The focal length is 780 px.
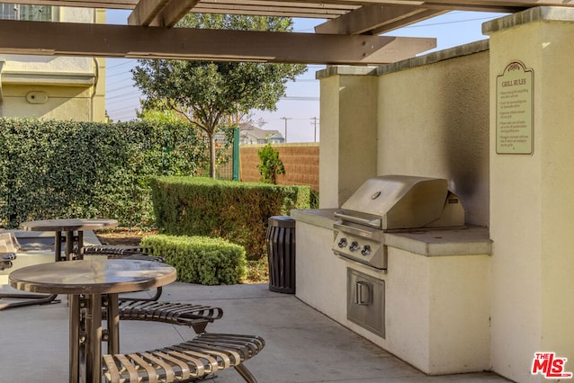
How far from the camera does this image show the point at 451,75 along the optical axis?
270 inches

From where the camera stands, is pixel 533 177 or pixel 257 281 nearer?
pixel 533 177

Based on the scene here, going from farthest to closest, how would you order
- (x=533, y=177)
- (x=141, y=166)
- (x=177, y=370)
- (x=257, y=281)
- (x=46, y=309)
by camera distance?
(x=141, y=166)
(x=257, y=281)
(x=46, y=309)
(x=533, y=177)
(x=177, y=370)

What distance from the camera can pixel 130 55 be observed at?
8468 mm

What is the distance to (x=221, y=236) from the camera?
11571mm

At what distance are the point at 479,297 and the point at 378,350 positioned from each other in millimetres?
1062

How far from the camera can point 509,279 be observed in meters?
5.47

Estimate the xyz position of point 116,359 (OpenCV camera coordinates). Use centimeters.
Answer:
(-95, 94, 436)

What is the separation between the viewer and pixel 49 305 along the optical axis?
810 centimetres

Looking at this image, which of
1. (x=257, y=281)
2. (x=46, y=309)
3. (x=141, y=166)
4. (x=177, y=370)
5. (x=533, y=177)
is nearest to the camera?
(x=177, y=370)

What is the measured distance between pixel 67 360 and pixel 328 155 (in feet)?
12.6

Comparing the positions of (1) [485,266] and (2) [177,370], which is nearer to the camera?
(2) [177,370]

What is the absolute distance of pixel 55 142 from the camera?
1405cm

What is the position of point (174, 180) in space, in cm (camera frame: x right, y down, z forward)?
(-188, -19, 1296)

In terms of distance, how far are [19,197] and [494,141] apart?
34.2ft

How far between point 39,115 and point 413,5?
645 inches

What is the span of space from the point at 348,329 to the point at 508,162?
7.87ft

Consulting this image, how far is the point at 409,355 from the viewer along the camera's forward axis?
588 cm

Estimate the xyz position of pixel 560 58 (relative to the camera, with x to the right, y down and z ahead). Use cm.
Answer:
(180, -87, 512)

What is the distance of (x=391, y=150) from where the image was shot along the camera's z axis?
26.5ft

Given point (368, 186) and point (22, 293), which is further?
point (22, 293)

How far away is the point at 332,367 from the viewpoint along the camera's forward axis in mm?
5848

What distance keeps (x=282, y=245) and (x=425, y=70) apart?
2651 mm
